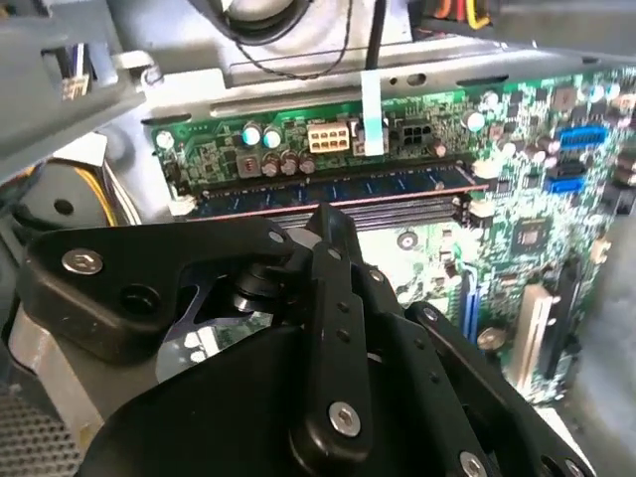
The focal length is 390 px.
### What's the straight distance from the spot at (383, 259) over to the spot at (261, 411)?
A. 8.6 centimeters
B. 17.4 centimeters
B

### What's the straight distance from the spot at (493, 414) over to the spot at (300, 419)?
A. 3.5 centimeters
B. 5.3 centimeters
B

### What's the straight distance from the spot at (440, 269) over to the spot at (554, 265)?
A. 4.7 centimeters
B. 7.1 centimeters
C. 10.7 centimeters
B

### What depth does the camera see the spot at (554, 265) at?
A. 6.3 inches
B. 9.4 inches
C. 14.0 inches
B

